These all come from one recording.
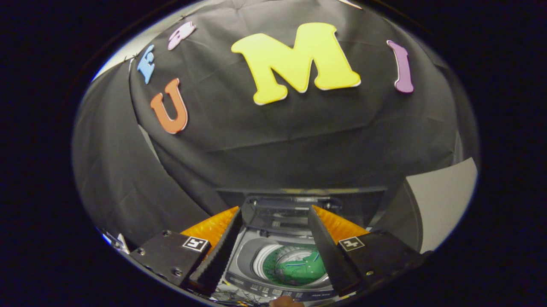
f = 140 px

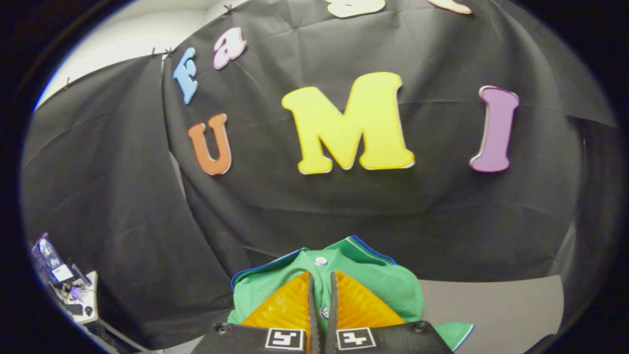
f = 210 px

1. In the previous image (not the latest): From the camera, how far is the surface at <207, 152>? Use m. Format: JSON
{"answer_m": 0.647}
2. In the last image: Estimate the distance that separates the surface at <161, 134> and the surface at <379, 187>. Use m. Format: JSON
{"answer_m": 1.185}
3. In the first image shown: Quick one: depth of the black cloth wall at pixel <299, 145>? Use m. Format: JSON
{"answer_m": 0.533}
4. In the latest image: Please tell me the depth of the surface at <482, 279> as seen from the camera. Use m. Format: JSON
{"answer_m": 0.515}
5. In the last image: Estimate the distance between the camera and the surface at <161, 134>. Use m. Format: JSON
{"answer_m": 0.913}
